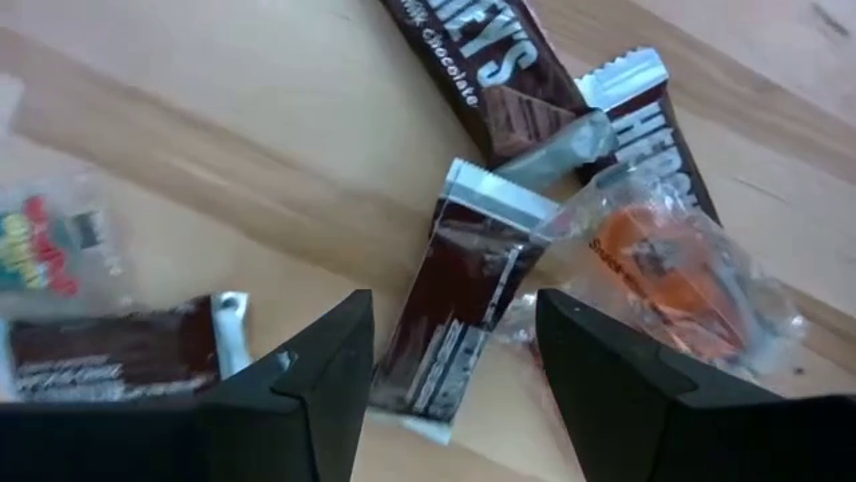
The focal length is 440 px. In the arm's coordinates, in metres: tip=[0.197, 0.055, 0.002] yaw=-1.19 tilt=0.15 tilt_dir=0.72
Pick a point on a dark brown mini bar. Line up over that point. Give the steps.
Dark brown mini bar: at (460, 301)
Going straight down, the gripper lands at: (466, 307)
Gap right in the picture ≈ -0.002 m
Gap up in the picture ≈ 0.001 m
Picture right, in the arm's axes = (cos(yaw), sin(yaw)) = (cos(-1.19), sin(-1.19)) = (0.372, -0.928)
Picture up, in the arm's axes = (-sin(yaw), cos(yaw)) = (0.928, 0.372)
Move = gap right × picture right + gap up × picture up = -0.002 × (0.372, -0.928) + 0.001 × (0.928, 0.372) = (0.000, 0.002) m
Target = tip + move = (0.197, 0.055) + (0.000, 0.002) = (0.197, 0.057) m
Length of the move = √(0.000² + 0.002²) = 0.002 m
Lined up to begin with (within 0.02 m)? 0.002 < 0.02, so yes
